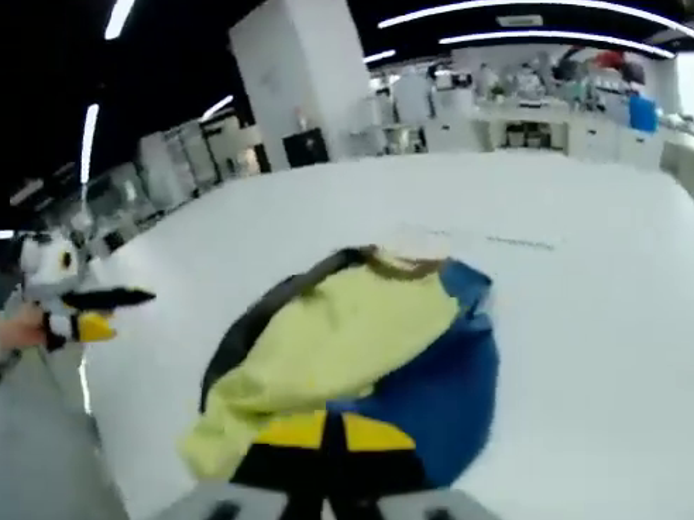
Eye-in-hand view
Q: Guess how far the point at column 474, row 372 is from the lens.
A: The distance from the camera to the point at column 474, row 372 is 227 mm.
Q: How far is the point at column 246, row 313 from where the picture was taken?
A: Judging by eye, the point at column 246, row 313 is 354 mm from the camera.
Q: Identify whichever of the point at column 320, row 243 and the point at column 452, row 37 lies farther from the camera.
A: Of the pair the point at column 320, row 243 and the point at column 452, row 37, the one farther out is the point at column 452, row 37.
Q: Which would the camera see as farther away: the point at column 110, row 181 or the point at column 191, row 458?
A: Between the point at column 110, row 181 and the point at column 191, row 458, the more distant from the lens is the point at column 110, row 181.
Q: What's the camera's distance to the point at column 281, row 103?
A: The camera is separated from the point at column 281, row 103 by 2775 mm.
